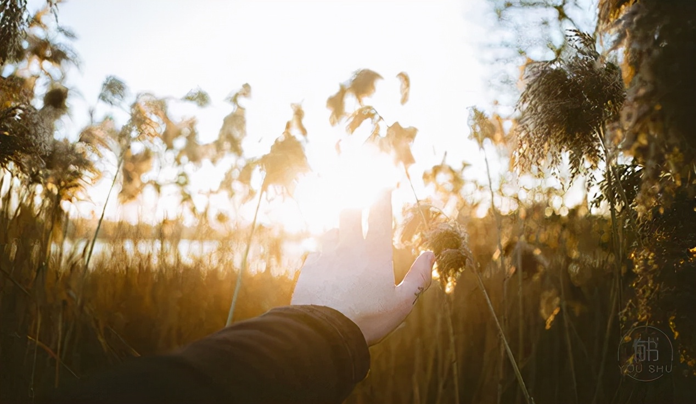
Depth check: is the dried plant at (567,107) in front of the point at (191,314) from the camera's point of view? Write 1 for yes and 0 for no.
1
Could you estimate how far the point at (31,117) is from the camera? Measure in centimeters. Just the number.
91.1
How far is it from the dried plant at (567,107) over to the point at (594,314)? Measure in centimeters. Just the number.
67.6
